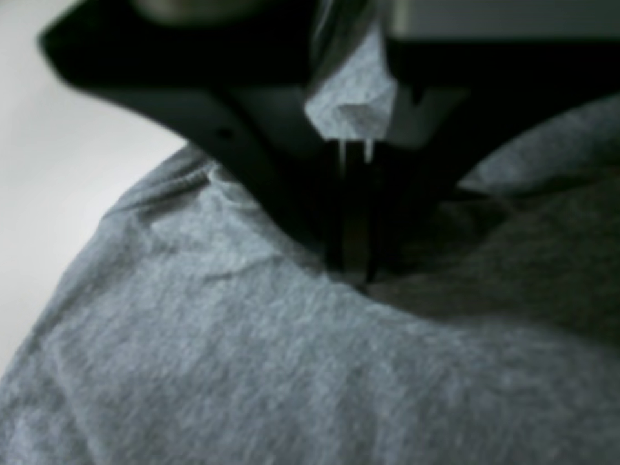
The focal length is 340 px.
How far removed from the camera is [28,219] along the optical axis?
0.222 metres

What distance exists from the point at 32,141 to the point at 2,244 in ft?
0.291

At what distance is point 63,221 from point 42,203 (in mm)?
32

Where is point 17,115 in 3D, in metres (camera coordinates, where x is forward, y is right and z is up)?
(0.303, -0.233, 0.094)

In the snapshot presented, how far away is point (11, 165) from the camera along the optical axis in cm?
26.6

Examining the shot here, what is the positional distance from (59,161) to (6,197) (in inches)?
1.76

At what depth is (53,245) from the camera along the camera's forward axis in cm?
19.9

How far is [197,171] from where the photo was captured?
0.171 m

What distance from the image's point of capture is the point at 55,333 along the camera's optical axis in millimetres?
171

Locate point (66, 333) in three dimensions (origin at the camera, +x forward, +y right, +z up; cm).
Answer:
(16.8, -10.8, -4.5)

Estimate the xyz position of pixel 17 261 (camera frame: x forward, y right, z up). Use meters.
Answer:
(0.207, -0.158, -0.016)

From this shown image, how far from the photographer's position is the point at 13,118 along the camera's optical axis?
1.001ft

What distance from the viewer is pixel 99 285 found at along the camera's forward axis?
0.173 m

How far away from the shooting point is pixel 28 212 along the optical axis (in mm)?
226

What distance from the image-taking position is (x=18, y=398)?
16.3 cm
